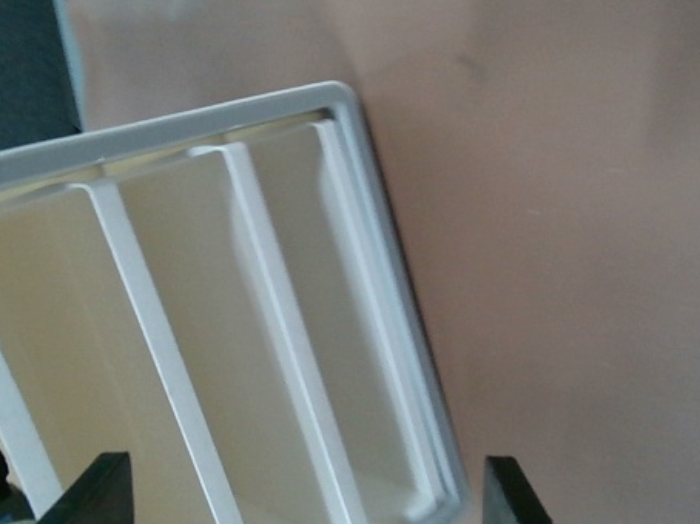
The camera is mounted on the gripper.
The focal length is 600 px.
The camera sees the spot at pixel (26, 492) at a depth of 22.9 cm.
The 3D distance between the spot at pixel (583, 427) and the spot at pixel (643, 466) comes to 3.2 cm.
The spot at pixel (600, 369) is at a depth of 28.8 cm.
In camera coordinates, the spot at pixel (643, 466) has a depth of 28.8 cm.
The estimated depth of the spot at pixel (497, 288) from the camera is 31.9 cm.
